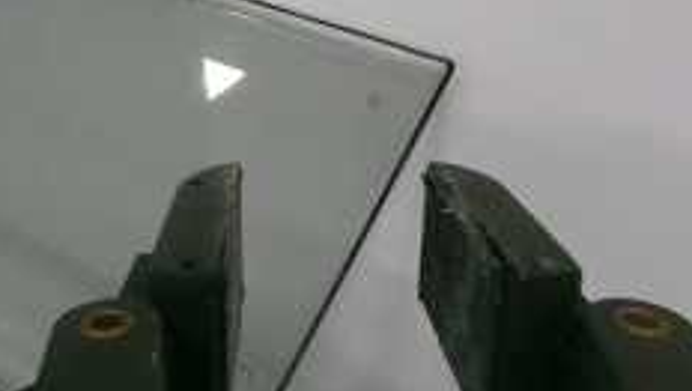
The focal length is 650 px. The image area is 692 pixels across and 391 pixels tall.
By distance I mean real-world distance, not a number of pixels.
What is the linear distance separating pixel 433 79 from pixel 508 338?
0.378ft

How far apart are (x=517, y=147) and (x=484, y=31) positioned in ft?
0.112

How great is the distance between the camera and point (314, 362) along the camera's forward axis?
159mm

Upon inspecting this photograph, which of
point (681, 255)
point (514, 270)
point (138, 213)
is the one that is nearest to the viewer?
point (514, 270)

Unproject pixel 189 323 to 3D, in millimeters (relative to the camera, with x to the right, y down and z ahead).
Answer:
(-18, 14, 71)

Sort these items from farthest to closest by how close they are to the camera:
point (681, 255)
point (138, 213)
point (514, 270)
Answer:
point (138, 213), point (681, 255), point (514, 270)

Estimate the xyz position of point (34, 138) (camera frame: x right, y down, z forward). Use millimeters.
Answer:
(-95, -17, 188)

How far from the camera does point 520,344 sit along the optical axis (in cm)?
7.0

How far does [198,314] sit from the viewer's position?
71 millimetres

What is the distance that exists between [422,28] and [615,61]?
50 mm

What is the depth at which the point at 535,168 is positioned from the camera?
0.164 meters

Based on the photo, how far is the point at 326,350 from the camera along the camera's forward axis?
15.9 cm

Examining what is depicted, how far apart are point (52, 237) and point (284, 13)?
0.093 m

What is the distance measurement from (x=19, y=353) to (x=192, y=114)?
81 mm

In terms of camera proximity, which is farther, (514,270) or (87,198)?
(87,198)

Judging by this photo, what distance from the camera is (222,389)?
7.5 centimetres

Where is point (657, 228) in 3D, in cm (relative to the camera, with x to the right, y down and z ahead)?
(7.1, 0.7, 15.6)

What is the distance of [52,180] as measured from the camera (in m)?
0.183

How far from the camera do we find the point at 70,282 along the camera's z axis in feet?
0.565

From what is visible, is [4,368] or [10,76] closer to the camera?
[4,368]

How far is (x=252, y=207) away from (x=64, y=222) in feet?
0.183

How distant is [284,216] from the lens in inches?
6.68

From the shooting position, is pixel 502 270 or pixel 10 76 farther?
pixel 10 76
